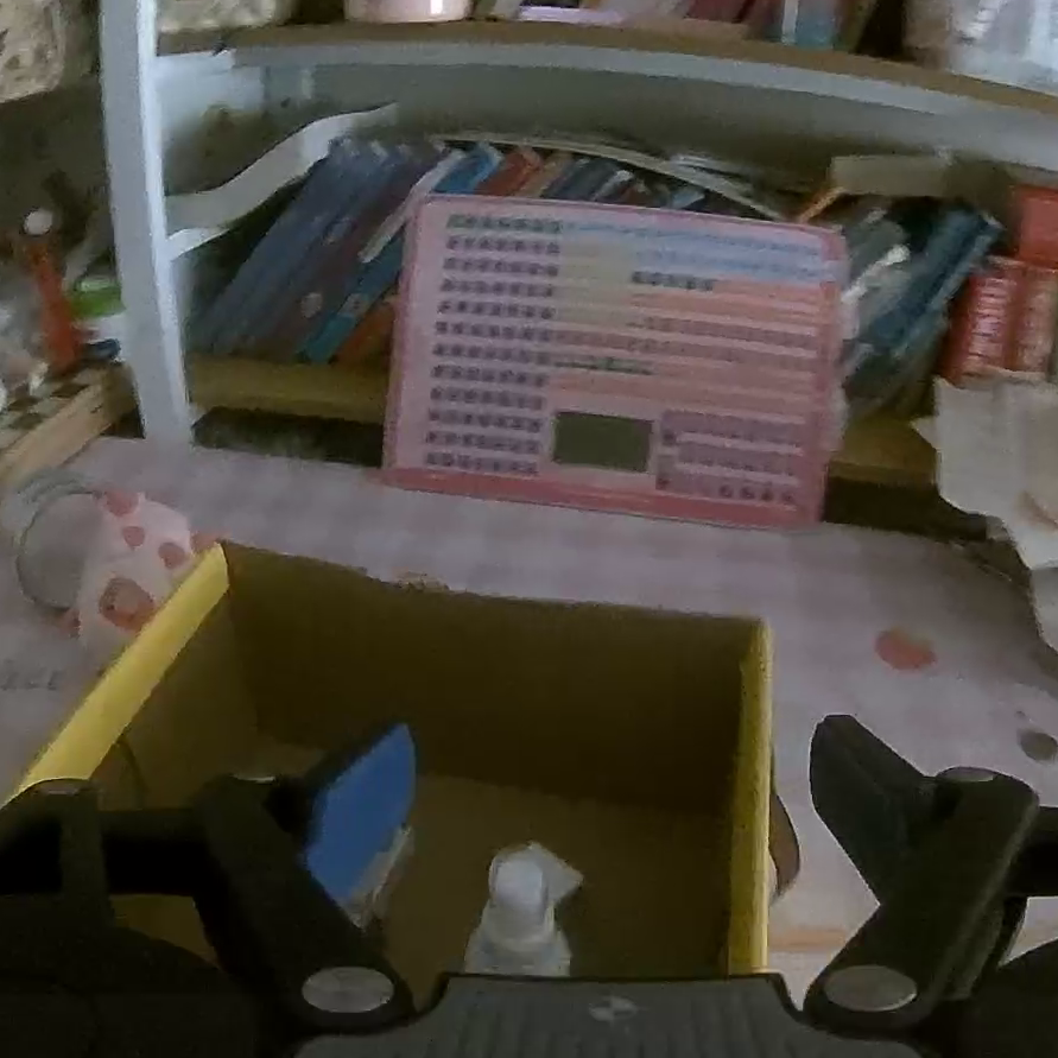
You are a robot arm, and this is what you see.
To slide the pink spotted toy at x=133, y=563 away from the centre of the photo, which side of it should I push, left or right?
[A] right
[B] left

[A] right

If the coin at x=1036, y=747 were pushed sideways until it fit snugly against the pink spotted toy at x=133, y=563, which way would it travel in the photo, left or right?
[A] left
[B] right

[A] left

Left or right: which direction should I push the coin at x=1036, y=747 to widen its gap from the photo's centre line?
[A] left
[B] right

[B] right

